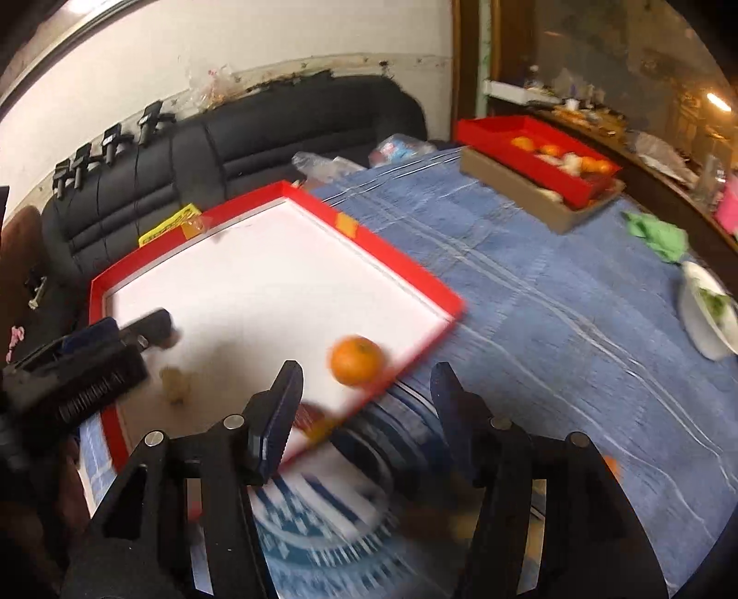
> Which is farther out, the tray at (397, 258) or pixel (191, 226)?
pixel (191, 226)
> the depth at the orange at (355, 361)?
about 161 millimeters
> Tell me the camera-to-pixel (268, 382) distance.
about 176 millimeters
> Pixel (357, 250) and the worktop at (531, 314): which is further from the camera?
pixel (357, 250)
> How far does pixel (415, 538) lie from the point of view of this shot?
about 113 millimeters
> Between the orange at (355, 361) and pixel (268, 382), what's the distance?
about 64 millimeters
